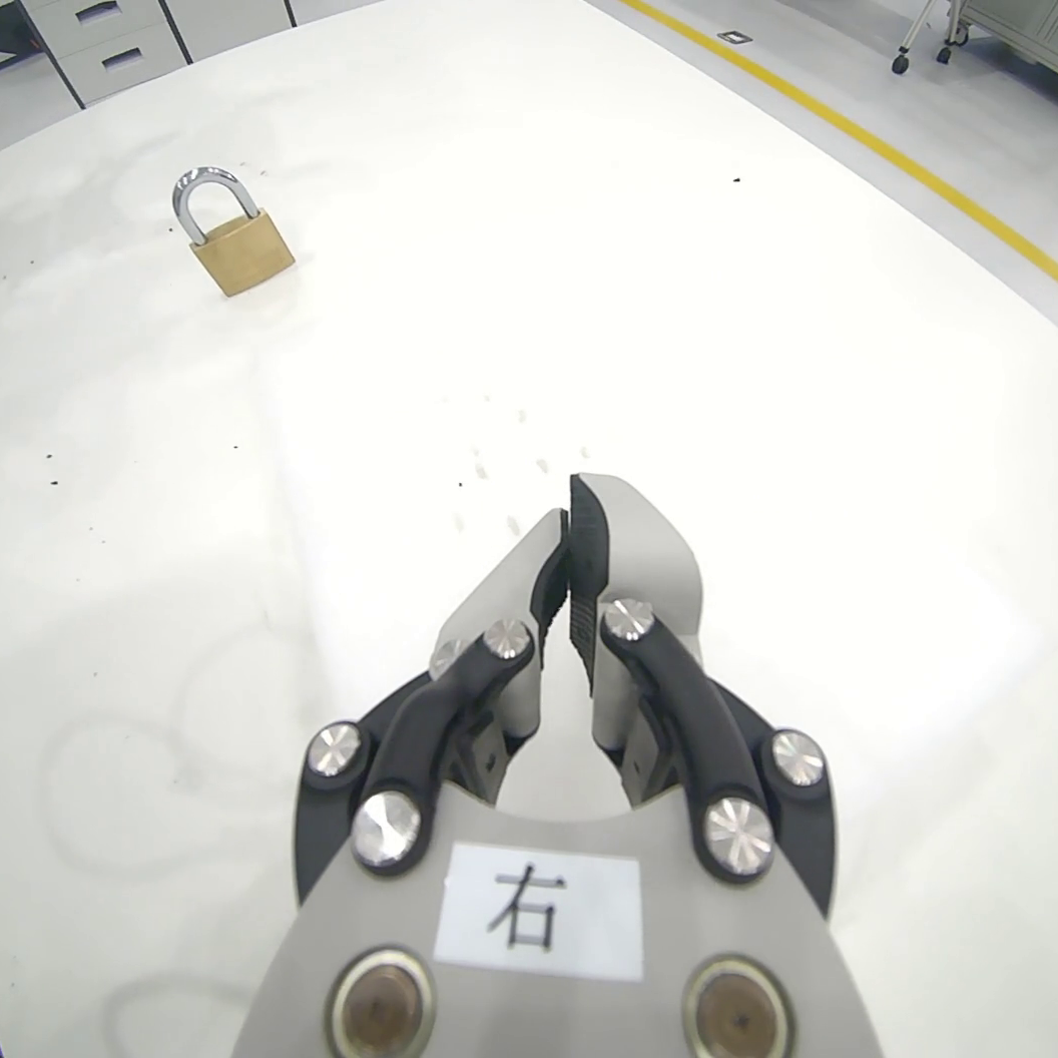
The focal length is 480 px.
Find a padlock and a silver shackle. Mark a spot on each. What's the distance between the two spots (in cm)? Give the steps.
Padlock: pixel (242, 251), depth ≈ 26.5 cm
Silver shackle: pixel (206, 174), depth ≈ 23.1 cm
Difference in the image plane ≈ 2.4 cm
Depth difference = 26.5 - 23.1 = 3.4 cm
Total distance = √(difference in the image plane² + depth difference²) = √(2.4² + 3.4²) = 4.2 cm
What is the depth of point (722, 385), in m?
0.23
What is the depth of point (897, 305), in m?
0.25
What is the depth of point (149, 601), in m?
0.20
